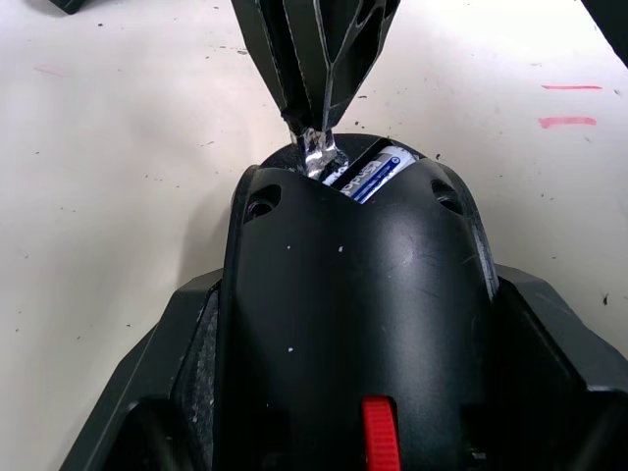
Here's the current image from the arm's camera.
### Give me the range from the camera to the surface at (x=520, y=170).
Approximately 5.0 in

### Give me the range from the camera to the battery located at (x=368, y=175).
Approximately 3.7 in

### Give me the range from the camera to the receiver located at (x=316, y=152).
Approximately 3.6 in

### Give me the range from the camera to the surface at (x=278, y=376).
Approximately 2.6 in

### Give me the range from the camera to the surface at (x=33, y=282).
Approximately 4.1 in

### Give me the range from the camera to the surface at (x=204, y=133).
Approximately 5.3 in

